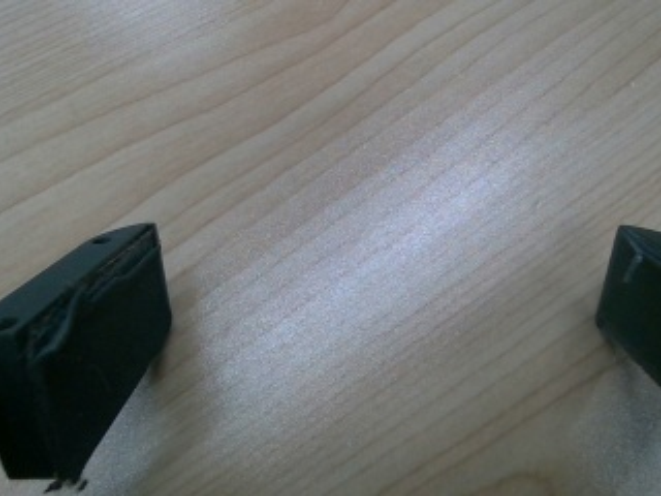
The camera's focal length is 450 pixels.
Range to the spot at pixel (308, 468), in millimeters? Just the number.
87
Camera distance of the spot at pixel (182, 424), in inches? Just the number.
3.6
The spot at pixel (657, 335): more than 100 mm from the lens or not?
No.
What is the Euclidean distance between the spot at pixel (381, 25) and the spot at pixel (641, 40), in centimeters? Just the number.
7.8
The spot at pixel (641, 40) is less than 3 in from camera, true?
No.
